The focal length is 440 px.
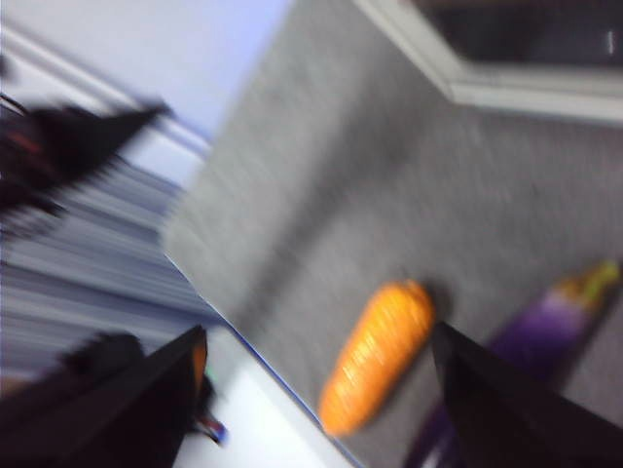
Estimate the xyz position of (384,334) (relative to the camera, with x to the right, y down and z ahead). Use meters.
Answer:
(0.048, 0.076, 0.328)

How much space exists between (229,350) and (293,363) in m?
0.113

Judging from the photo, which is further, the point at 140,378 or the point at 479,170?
the point at 479,170

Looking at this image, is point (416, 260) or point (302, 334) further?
point (302, 334)

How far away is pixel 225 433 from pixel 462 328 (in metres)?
0.288

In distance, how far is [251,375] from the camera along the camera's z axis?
0.472 m

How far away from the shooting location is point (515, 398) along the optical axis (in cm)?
8.1

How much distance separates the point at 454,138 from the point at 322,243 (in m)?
0.168

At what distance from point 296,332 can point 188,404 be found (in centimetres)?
34.5

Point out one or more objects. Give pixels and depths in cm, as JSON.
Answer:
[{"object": "eggplant", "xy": [550, 316], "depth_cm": 28.7}, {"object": "orange carrot", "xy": [375, 356], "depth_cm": 32.8}]

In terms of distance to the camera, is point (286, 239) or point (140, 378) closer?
point (140, 378)

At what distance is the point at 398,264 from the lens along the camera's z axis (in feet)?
1.273

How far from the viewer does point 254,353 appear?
48.5 centimetres

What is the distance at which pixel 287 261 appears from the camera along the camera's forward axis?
497 mm

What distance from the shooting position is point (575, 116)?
0.316 metres

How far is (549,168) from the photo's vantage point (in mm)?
325

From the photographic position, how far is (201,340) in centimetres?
11.7

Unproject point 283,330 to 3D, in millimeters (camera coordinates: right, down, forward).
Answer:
(-37, 103, 463)
